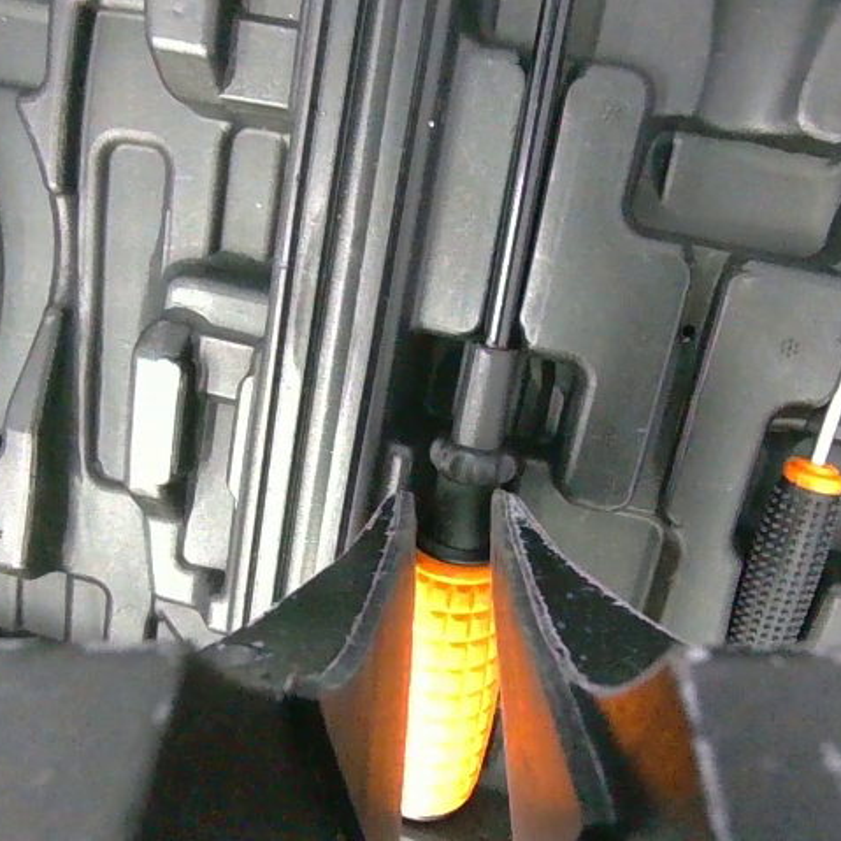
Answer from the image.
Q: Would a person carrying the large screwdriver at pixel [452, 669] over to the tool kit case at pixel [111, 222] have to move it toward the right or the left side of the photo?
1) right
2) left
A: 2) left
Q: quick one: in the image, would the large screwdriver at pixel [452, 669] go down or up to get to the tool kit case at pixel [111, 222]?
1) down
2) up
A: 2) up
